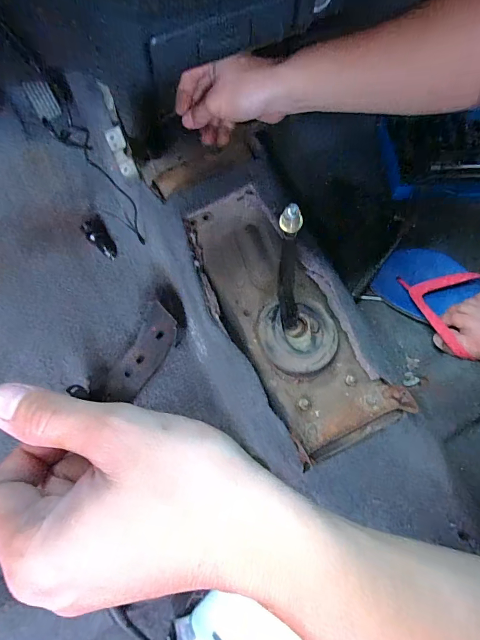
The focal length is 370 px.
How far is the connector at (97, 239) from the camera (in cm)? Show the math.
Endpoints: (89, 216), (113, 259)
True span ~ 8.7 cm
Span in the image = sqrt((113 - 89)**2 + (259 - 216)**2) = 49 px
Distance = focal length * true span / span in the image = 370 * 8.7 / 49 = 65.7 cm
